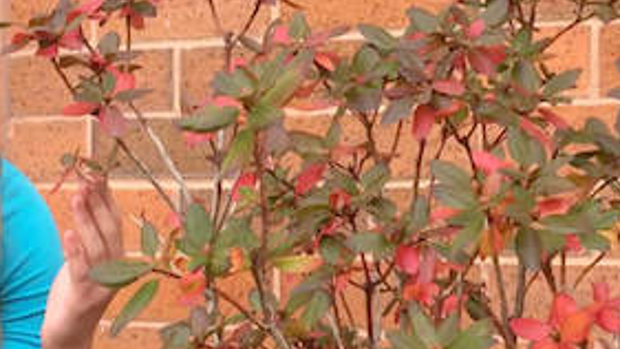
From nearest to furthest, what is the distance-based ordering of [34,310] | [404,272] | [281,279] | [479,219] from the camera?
[479,219] → [404,272] → [34,310] → [281,279]

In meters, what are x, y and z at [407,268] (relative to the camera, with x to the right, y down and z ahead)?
(0.09, 0.09, 1.45)

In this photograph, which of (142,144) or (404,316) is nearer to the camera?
(404,316)

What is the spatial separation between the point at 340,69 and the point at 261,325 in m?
0.27

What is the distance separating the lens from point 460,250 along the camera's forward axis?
1348mm

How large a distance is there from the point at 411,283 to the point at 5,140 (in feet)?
6.18

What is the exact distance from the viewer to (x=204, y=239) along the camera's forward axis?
138 centimetres

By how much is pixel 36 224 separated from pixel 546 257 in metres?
1.08

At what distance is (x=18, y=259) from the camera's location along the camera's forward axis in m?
2.28

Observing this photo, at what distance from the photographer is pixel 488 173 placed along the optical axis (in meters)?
1.42

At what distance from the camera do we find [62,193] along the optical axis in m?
3.26

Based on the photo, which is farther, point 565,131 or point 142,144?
point 142,144

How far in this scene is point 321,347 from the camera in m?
1.82

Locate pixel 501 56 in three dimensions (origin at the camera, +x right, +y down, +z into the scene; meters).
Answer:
(0.19, -0.12, 1.57)

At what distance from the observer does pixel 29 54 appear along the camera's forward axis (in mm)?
3305

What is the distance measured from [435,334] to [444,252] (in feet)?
0.50

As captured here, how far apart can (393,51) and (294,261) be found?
0.72 ft

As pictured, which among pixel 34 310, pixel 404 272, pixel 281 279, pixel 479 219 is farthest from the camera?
pixel 281 279

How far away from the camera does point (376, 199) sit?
1525mm

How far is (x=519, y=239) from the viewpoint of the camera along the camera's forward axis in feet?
4.43

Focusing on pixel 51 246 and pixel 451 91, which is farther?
pixel 51 246

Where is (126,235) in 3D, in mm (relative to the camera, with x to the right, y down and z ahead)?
(-380, 126, 3233)

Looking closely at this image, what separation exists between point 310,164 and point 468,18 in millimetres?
230
